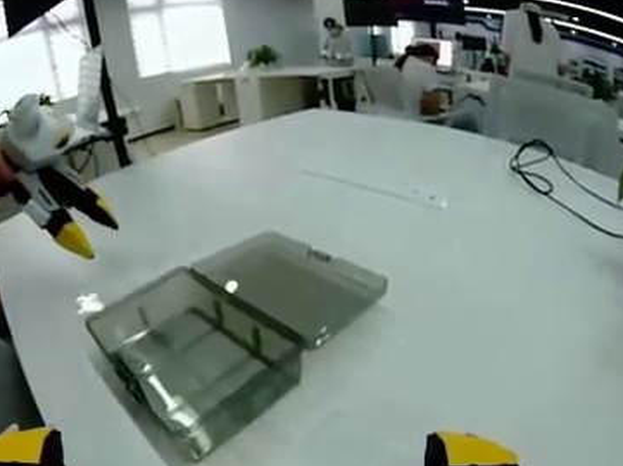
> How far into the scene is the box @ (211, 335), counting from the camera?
32.1 cm
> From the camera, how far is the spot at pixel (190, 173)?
76.1 cm
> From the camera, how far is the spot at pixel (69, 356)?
29.0 cm
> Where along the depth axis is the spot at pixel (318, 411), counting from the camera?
25.0 cm
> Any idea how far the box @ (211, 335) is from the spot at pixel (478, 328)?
25.9 cm
